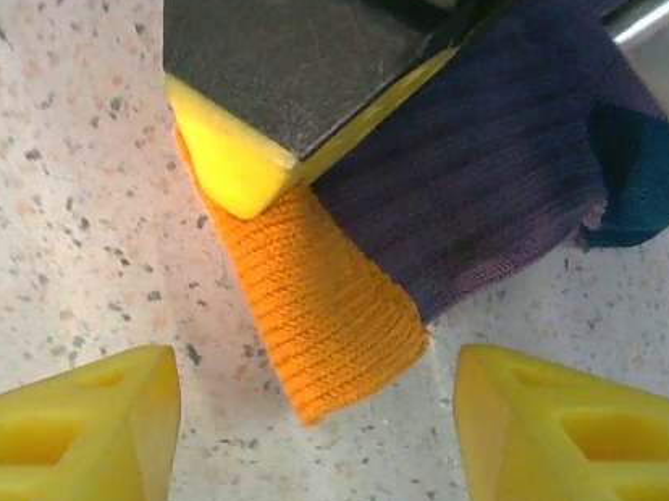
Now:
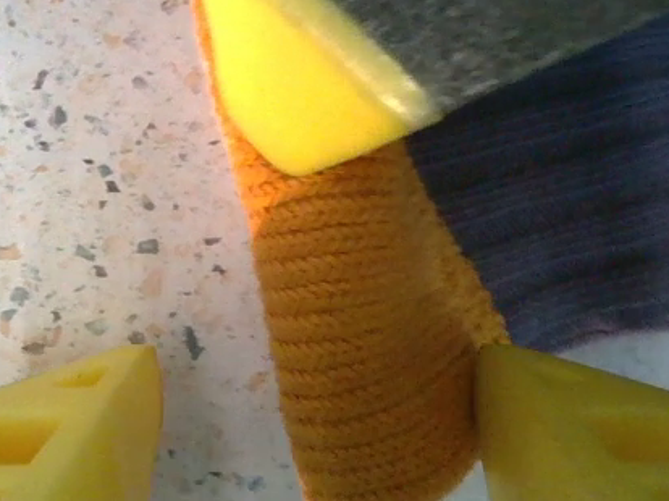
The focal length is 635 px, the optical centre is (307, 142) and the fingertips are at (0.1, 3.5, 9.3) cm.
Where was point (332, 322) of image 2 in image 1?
[287, 294]
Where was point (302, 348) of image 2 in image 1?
[273, 314]
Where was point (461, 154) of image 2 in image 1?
[353, 196]
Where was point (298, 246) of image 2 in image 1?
[259, 256]
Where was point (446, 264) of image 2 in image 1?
[353, 259]
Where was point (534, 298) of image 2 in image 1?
[418, 277]
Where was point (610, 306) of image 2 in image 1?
[464, 273]
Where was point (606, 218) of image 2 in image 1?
[448, 219]
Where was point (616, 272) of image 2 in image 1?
[462, 251]
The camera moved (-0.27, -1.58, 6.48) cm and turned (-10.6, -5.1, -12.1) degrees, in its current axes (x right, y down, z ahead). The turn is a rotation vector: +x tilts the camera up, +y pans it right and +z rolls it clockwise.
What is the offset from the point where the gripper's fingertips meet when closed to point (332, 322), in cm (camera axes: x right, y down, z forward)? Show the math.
In image 1: (287, 294)
Lens distortion: small
Corrected for the turn = (287, 294) rotated by (10.6, 5.1, 12.1) degrees = (325, 173)
Shift in y = 173 - 322 = -149 px
Pixels from centre = 173 - 142 = 31 px
Depth = (focal length * move down - pixels from centre * move ahead) / shift = (635 * (-1.58) - 31 * 6.48) / (-149) = (-1003.3 - 200.88) / (-149) = -1204.18 / (-149) = 8.1 cm
Right of the camera = (x - centre x) * depth / focal length = (332 - 307) * 8.1 / 635 = 0.3 cm
Down from the camera = (y - centre y) * depth / focal length = (322 - 142) * 8.1 / 635 = 2.3 cm
From the fingertips = (right, down, depth) - fingertips = (0.3, 2.3, 8.1) - (0.1, 3.5, 9.3) = (0.2, -1.2, -1.2) cm
Between the fingers? maybe
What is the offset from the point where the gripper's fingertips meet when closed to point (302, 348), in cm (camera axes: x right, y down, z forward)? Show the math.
In image 1: (273, 314)
Lens distortion: small
Corrected for the turn = (273, 314) rotated by (10.6, 5.1, 12.1) degrees = (307, 188)
Shift in y = 188 - 348 = -160 px
Pixels from centre = 188 - 142 = 46 px
Depth = (focal length * move down - pixels from centre * move ahead) / shift = (635 * (-1.58) - 46 * 6.48) / (-160) = (-1003.3 - 298.08) / (-160) = -1301.38 / (-160) = 8.1 cm
Right of the camera = (x - centre x) * depth / focal length = (302 - 307) * 8.1 / 635 = -0.1 cm
Down from the camera = (y - centre y) * depth / focal length = (348 - 142) * 8.1 / 635 = 2.6 cm
From the fingertips = (right, down, depth) - fingertips = (-0.1, 2.6, 8.1) - (0.1, 3.5, 9.3) = (-0.2, -0.9, -1.2) cm
Between the fingers? maybe
